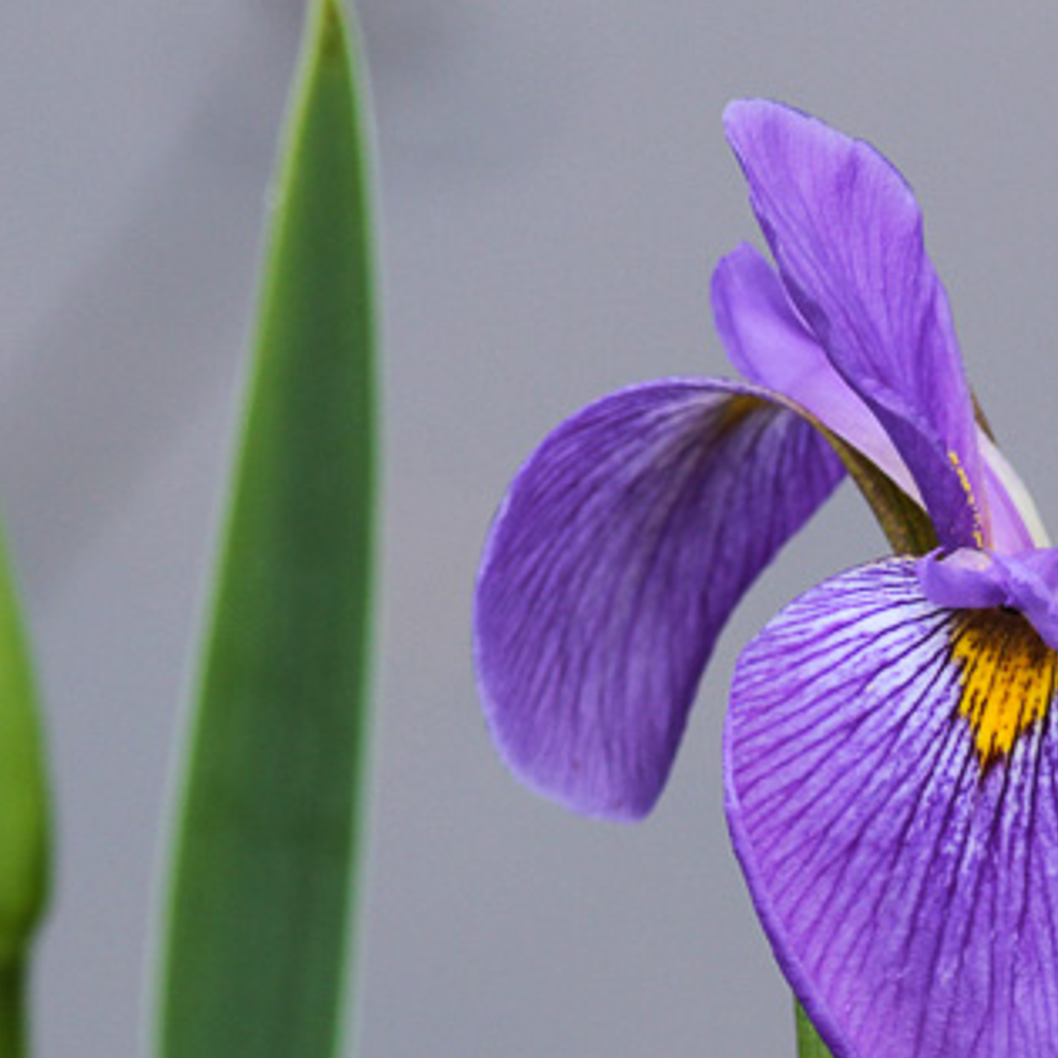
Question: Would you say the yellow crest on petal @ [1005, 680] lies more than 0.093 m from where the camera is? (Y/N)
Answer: Y

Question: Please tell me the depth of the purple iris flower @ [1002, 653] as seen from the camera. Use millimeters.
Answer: The purple iris flower @ [1002, 653] sits about 235 mm away.

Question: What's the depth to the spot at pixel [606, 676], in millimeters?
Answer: 267 mm or so.

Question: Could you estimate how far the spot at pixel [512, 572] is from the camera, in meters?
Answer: About 0.259 m from the camera.

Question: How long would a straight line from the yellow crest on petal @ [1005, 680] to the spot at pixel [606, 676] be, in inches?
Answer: Around 1.8 in, point to point.

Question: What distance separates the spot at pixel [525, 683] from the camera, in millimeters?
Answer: About 261 mm.

